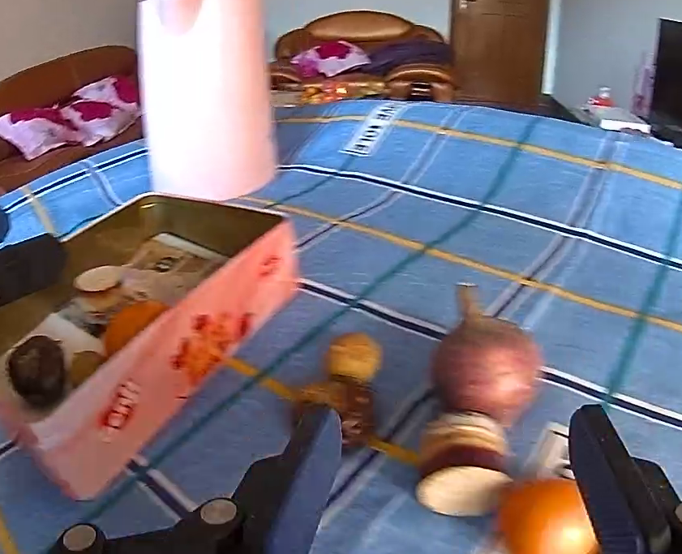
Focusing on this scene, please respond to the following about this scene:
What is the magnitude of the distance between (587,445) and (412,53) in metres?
3.741

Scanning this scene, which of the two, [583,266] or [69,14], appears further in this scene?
[69,14]

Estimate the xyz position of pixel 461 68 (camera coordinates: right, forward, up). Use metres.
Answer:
(1.002, 4.086, 1.872)

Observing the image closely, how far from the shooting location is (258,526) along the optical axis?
7.5cm

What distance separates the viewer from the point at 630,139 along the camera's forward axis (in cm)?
38.0

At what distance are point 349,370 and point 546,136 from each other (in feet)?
1.018

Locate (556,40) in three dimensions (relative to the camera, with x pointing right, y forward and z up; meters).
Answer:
(1.836, 3.817, 2.161)

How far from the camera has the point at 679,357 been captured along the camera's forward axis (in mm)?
229

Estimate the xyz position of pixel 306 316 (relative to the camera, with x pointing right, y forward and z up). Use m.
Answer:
(-0.021, 0.297, -0.023)

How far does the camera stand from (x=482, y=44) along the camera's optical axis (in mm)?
3957

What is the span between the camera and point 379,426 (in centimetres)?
21.9

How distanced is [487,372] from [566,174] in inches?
10.40

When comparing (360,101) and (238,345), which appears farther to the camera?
(360,101)

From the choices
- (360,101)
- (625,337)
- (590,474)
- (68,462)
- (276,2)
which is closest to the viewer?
(590,474)

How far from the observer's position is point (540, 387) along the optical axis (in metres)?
0.226

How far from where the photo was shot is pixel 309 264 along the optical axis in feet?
1.141

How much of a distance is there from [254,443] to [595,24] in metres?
3.643

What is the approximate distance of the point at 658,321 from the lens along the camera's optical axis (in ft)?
0.844

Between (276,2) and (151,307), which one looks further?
(276,2)

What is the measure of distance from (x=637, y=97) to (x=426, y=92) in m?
1.509

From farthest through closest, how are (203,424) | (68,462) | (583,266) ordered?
(583,266) → (203,424) → (68,462)

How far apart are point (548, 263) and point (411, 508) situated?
0.214 metres

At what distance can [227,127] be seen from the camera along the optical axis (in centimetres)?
44.9
